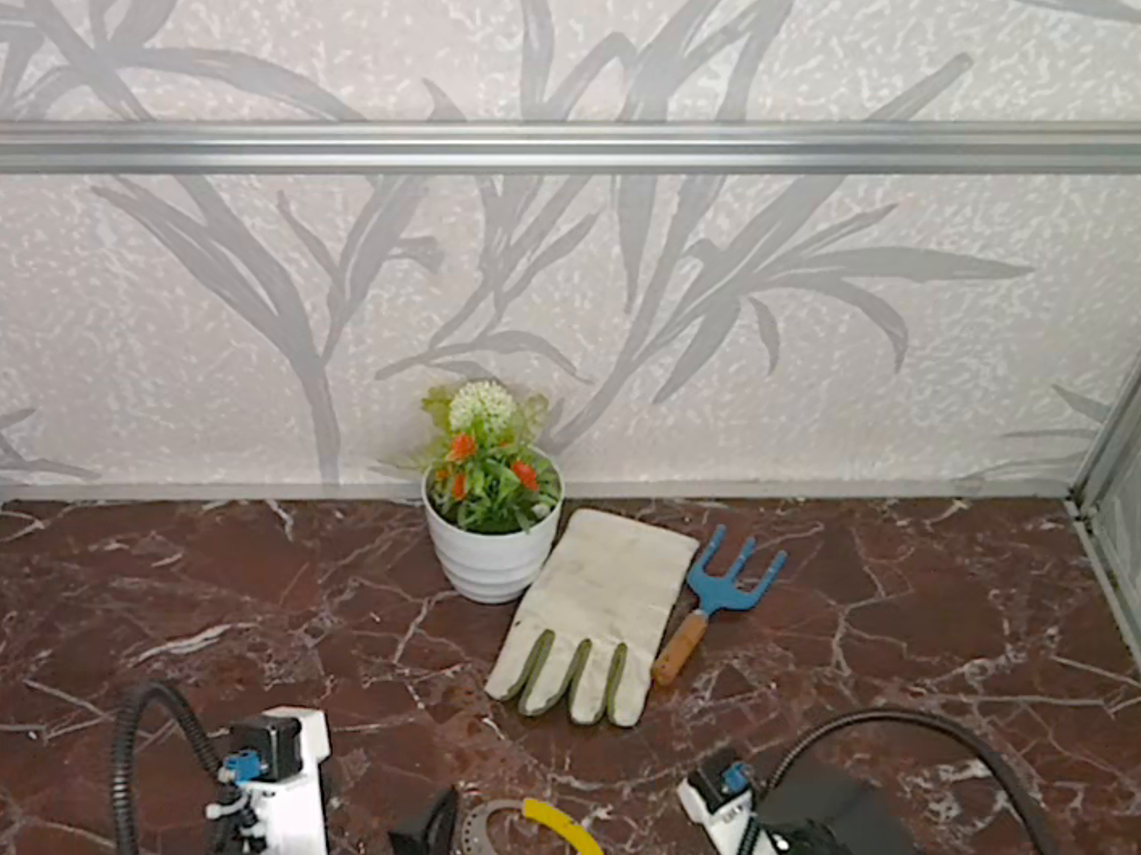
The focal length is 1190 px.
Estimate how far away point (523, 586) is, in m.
1.13
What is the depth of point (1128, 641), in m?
1.16
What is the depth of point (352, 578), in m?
1.18
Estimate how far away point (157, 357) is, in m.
1.16
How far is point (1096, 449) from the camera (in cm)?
123.9
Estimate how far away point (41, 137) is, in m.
0.96
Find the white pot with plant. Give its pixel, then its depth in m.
(494, 494), 1.034 m
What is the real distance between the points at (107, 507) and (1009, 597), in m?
0.92
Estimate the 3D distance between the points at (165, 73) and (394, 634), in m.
0.52
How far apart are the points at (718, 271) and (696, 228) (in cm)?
5.1
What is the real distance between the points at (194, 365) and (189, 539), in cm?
17.5
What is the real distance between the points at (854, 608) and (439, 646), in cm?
40.4
